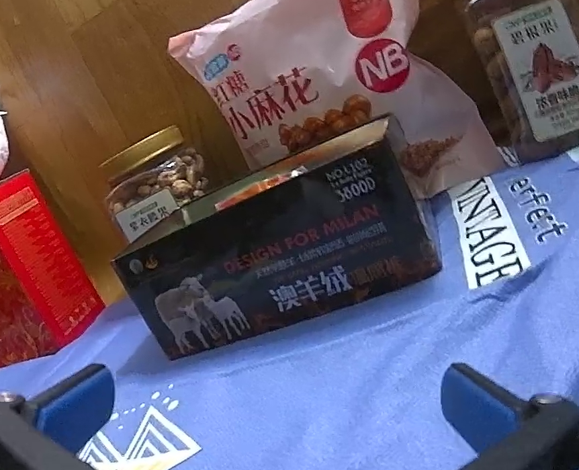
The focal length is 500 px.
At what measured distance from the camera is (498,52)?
0.33 metres

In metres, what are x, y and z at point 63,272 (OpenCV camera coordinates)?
(-0.261, 0.042, 0.536)

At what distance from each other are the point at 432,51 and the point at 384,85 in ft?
0.26

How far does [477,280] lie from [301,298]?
0.348ft

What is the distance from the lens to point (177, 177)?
0.45 m

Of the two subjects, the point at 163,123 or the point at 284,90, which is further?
the point at 163,123

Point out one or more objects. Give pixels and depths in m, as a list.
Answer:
- gold-lidded nut jar (154,183): 0.450 m
- dark open tin (289,275): 0.298 m
- red gift box (10,268): 0.469 m
- pink snack bag (322,80): 0.382 m

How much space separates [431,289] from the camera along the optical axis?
26.6cm

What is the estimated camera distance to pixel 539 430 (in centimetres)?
7.3

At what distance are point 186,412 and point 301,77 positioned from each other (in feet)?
0.88

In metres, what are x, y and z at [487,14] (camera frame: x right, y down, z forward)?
(0.144, -0.161, 0.318)

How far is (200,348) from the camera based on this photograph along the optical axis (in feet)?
1.09

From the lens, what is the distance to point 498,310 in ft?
0.68

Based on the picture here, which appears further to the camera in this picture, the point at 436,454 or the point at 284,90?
the point at 284,90

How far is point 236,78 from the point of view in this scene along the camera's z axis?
417 mm

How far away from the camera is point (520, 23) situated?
31.0cm

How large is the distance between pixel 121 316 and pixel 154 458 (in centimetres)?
29.5
